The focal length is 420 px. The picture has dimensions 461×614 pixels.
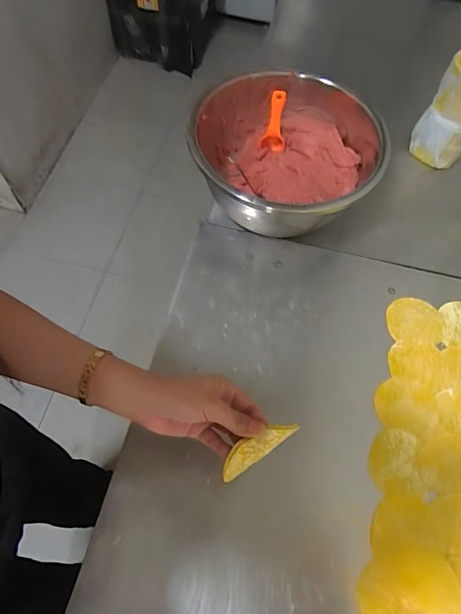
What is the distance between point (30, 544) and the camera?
0.77 m

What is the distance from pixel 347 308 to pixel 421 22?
100.7cm

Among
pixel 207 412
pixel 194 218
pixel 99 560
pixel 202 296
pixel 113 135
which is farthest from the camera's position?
pixel 113 135

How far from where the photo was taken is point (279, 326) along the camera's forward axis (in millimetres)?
614

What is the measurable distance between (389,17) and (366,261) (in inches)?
39.57

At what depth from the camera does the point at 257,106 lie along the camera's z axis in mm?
740

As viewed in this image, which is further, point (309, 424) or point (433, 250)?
point (433, 250)

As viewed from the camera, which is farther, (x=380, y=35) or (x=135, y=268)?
(x=135, y=268)

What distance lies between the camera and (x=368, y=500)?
50.9 cm

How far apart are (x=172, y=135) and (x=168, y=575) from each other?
75.29 inches

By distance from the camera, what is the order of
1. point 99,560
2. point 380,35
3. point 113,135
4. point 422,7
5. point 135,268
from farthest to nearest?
point 113,135
point 135,268
point 380,35
point 422,7
point 99,560

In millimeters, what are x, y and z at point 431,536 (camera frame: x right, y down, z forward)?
(235, 268, 491)

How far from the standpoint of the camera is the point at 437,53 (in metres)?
1.22

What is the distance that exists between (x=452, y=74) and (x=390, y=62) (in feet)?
2.67

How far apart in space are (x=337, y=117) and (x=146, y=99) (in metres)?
1.64

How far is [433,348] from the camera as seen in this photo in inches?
23.70

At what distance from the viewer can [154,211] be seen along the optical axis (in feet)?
6.13

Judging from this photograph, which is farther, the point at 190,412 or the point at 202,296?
the point at 202,296

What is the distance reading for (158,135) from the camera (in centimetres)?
202.8

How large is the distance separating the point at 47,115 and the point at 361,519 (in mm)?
1830

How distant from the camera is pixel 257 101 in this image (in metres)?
0.73

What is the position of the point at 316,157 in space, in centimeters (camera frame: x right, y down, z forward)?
(14.2, -24.8, 69.8)

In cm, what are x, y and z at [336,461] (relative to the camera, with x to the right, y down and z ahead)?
(13.5, 19.6, 53.4)
